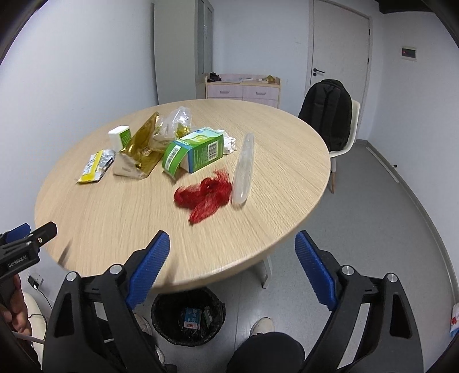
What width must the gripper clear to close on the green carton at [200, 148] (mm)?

Around 60 mm across.

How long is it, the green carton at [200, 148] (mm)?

I make the green carton at [200, 148] about 110 mm.

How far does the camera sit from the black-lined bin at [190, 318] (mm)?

I'd estimate 623 mm.

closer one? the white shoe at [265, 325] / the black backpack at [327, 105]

The white shoe is the nearer one.

